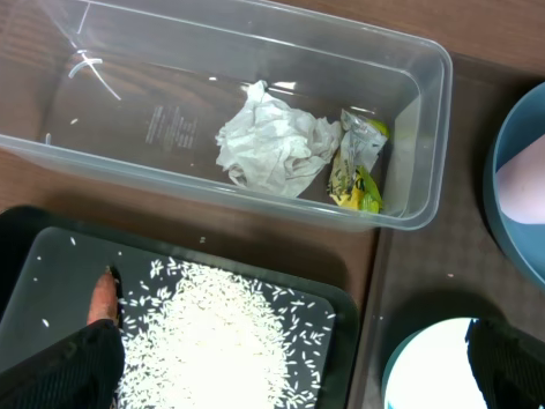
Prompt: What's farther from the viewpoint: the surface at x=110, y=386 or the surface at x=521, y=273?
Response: The surface at x=521, y=273

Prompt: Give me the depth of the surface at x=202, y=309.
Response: About 297 millimeters

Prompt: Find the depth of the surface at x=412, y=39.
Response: About 247 millimeters

